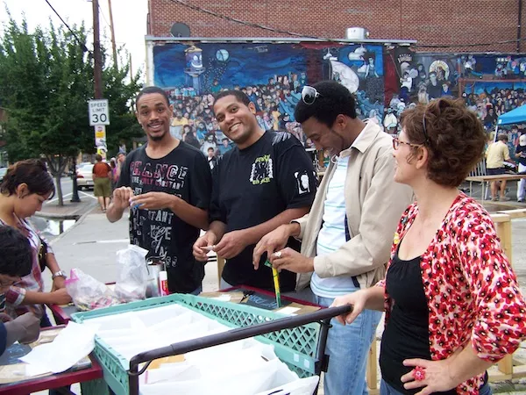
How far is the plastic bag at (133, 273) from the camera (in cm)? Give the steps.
Opposite edges: (133, 244), (129, 302)
Real size ~ 30.6 cm
Apparent size = sqrt((133 - 129)**2 + (302 - 244)**2) = 58 px
Focal length ~ 490 px
Depth = focal length * real size / apparent size = 490 * 30.6 / 58 = 258.5 cm
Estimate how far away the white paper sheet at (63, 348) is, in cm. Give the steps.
Opposite edges: (27, 375), (95, 326)
Real size ~ 31.2 cm
Apparent size = sqrt((95 - 27)**2 + (375 - 326)**2) = 84 px
Depth = focal length * real size / apparent size = 490 * 31.2 / 84 = 182.0 cm
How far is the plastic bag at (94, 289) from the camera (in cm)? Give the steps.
Opposite edges: (69, 275), (118, 303)
Real size ~ 29.0 cm
Apparent size = sqrt((118 - 69)**2 + (303 - 275)**2) = 56 px
Depth = focal length * real size / apparent size = 490 * 29.0 / 56 = 253.8 cm
